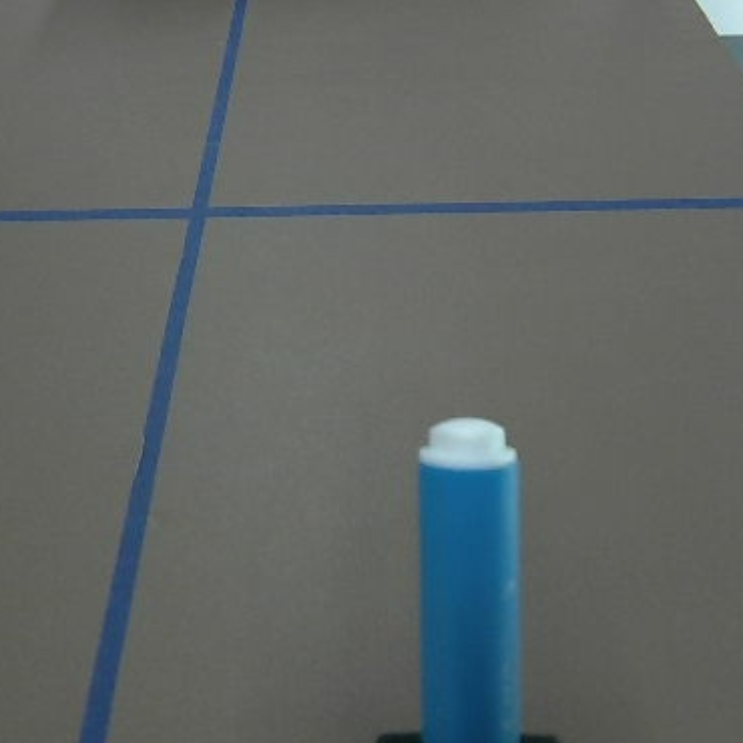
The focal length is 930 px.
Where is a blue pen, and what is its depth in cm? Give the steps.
Position in the image: (470, 519)
Endpoints: (423, 593), (519, 593)
Span in pixels = 519 - 423 = 96 px
True span ≈ 1.8 cm
Distance = focal length · true span / span in pixels = 930 · 1.8 / 96 = 17.4 cm
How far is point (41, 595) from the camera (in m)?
0.39
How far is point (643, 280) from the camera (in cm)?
54.8
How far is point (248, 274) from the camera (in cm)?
55.0
